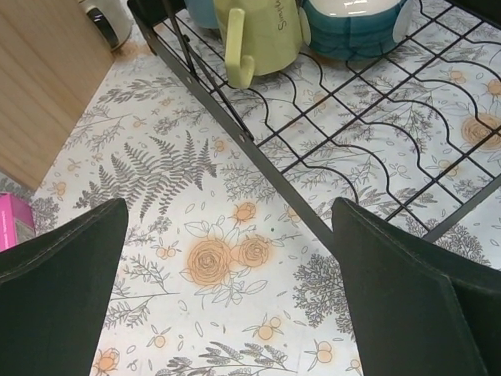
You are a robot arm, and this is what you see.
Suppose a toy car drives from the bowl @ column 356, row 10 straight to the photo's right side. Does it have to cross the middle of the photo?
1. no
2. yes
1
If we cropped this photo down to only its left half, would the pink carton @ column 7, row 217 still be in it?
1. no
2. yes
2
